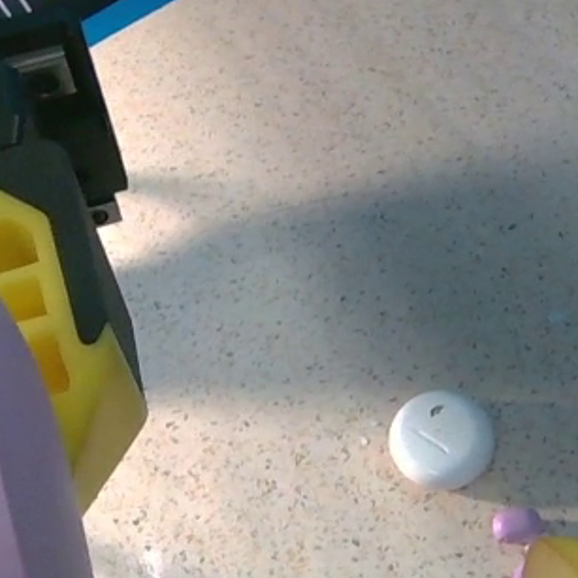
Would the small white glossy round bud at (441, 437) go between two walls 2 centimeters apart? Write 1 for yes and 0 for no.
0
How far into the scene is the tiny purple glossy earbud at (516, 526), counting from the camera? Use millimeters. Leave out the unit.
324
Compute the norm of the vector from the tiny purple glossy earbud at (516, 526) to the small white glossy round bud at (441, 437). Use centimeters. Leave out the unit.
5.1
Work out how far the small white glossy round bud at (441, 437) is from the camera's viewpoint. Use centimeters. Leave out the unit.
34.9
